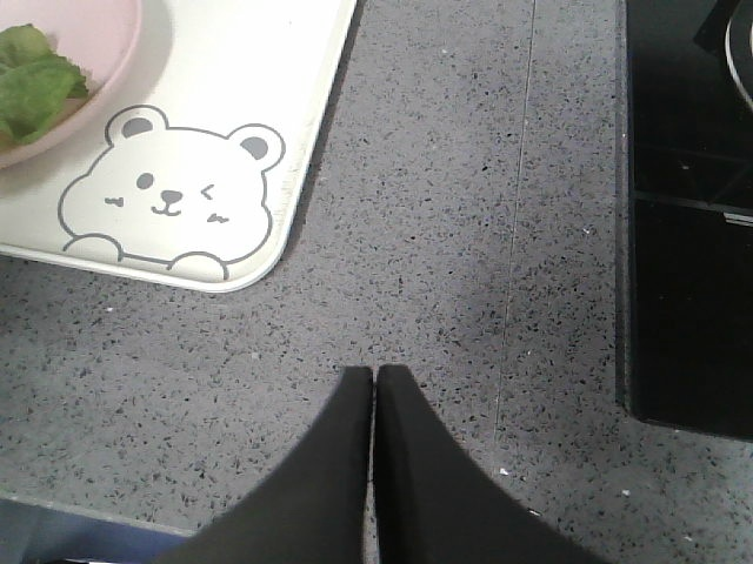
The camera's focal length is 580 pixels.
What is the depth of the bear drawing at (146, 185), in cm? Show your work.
Real size ≈ 10.4 cm
Edge pixels: (82, 174), (265, 206)
Apparent size = √((265 − 82)² + (206 − 174)²) = 186 px
Distance from the camera = focal length × real size ÷ apparent size = 580 × 10.4 ÷ 186 = 32.4 cm
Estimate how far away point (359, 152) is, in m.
0.336
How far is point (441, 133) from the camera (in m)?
0.342
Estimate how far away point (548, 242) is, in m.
0.308
